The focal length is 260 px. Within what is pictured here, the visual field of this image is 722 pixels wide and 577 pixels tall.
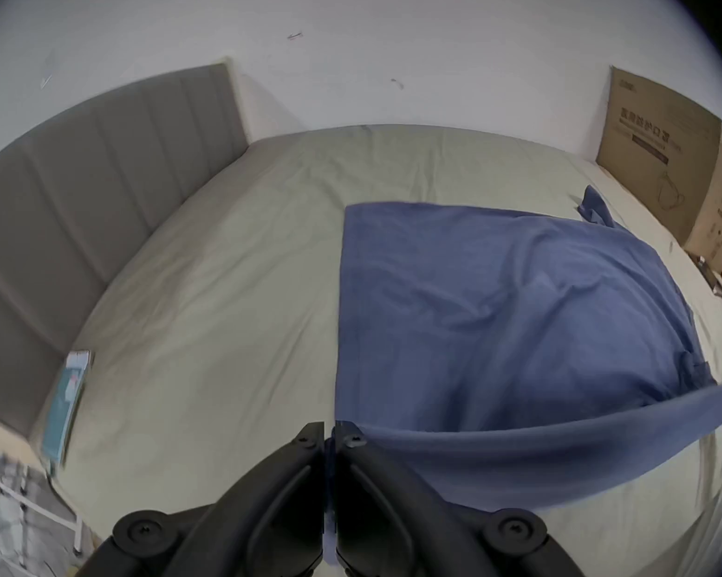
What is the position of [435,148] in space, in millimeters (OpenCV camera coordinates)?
(207, -378, 642)

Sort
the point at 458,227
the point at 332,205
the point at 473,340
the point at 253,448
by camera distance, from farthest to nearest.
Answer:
the point at 332,205, the point at 458,227, the point at 473,340, the point at 253,448

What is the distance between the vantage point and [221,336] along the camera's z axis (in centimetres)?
25.6

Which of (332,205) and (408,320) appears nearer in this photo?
(408,320)

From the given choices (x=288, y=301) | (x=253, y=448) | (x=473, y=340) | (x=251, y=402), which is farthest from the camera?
(x=288, y=301)

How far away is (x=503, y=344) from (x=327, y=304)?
185 millimetres

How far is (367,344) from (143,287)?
0.369 metres

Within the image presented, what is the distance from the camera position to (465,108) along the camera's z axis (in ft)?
2.639

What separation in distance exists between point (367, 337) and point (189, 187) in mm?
645

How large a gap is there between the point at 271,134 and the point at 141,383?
1024mm

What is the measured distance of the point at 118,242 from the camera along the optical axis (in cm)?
36.9

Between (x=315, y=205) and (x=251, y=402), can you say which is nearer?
(x=251, y=402)

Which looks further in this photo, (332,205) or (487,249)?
(332,205)

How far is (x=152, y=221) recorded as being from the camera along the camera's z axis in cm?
45.7

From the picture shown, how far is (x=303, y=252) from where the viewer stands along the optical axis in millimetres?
346

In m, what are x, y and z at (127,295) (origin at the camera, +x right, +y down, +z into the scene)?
(-0.379, 0.001, 0.319)

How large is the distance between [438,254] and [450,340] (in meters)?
0.126

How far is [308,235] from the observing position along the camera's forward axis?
373mm

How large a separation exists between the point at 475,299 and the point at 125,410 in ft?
1.336

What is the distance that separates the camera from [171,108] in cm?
45.2

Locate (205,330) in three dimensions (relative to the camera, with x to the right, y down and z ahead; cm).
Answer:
(-17.6, 4.5, 26.2)

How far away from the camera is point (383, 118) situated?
0.870 metres

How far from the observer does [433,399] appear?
0.205 meters
